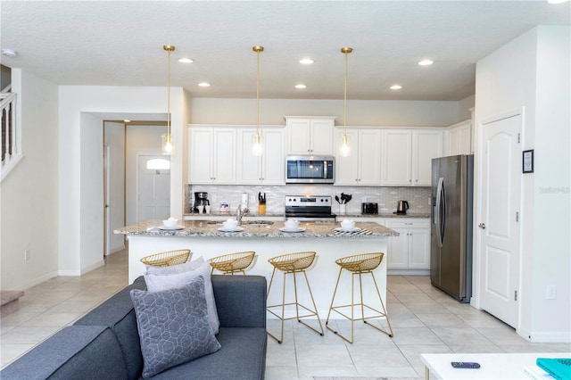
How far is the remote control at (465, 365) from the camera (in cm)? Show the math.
Edge pixels: (451, 365), (480, 365)
True size across the view ~ 15.4 cm
Size in the image = 480 - 451 = 29 px
Focal length ~ 390 px
Depth = focal length * true size / size in the image = 390 * 15.4 / 29 = 207.1 cm
